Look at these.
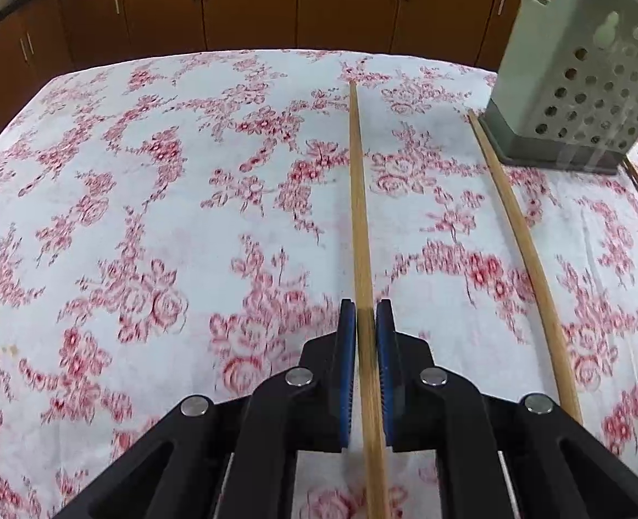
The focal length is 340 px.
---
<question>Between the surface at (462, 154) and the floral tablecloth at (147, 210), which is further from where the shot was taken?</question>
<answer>surface at (462, 154)</answer>
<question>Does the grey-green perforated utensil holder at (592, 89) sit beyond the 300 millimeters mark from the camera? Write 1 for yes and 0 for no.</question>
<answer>0</answer>
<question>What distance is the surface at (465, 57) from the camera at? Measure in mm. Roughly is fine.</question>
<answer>1117</answer>
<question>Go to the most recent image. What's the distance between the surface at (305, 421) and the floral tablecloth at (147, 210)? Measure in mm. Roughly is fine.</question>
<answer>140</answer>
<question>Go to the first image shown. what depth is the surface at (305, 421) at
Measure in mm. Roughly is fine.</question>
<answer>71</answer>
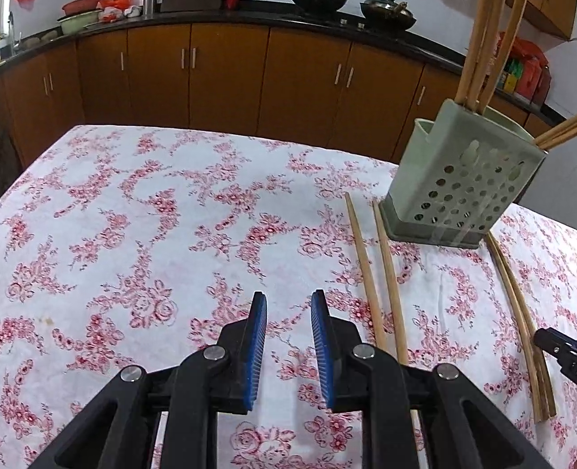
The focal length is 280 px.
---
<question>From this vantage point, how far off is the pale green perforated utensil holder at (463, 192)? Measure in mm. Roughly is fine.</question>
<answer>211</answer>
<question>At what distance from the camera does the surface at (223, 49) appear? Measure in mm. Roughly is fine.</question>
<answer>1061</answer>
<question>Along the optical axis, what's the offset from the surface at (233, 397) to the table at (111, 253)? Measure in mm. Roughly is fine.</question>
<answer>126</answer>
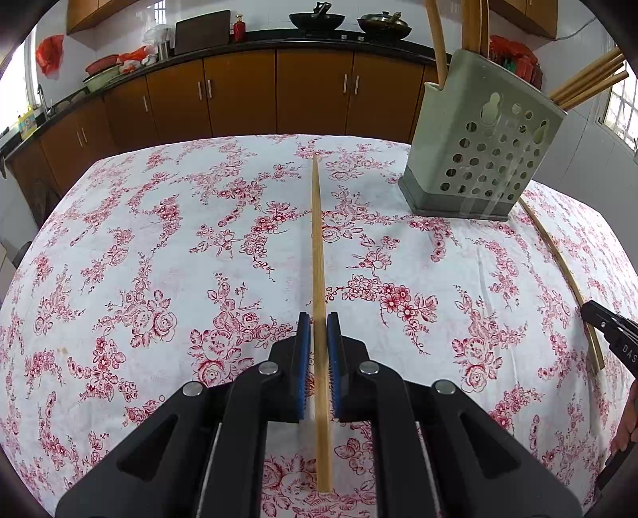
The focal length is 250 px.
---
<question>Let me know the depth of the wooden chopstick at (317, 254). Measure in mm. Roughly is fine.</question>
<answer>159</answer>
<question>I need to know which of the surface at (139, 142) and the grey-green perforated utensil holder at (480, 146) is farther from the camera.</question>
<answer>surface at (139, 142)</answer>
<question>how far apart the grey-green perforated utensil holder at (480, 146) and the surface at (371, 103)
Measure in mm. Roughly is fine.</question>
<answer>1206</answer>
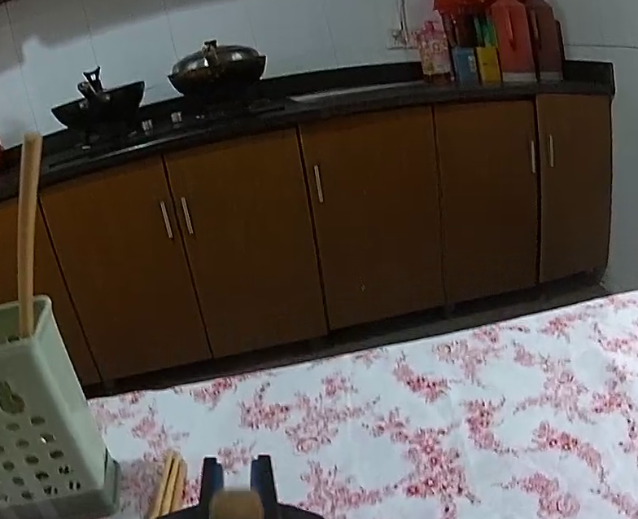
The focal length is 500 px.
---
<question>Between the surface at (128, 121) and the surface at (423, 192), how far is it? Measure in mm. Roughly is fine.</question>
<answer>938</answer>
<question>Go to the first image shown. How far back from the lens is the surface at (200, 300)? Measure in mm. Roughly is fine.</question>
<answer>135</answer>
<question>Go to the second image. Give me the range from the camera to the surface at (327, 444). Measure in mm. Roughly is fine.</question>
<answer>126</answer>
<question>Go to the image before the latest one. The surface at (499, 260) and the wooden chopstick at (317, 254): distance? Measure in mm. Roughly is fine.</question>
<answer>157</answer>
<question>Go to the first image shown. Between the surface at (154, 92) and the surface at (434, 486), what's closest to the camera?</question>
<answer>surface at (434, 486)</answer>
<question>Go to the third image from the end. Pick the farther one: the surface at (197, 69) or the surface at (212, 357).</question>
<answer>surface at (197, 69)</answer>
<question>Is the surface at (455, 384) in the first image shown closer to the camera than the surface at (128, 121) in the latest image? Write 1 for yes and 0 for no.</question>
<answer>1</answer>
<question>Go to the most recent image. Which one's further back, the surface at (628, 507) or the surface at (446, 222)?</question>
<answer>surface at (446, 222)</answer>
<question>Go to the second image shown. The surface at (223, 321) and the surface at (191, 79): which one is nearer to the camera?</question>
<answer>surface at (223, 321)</answer>
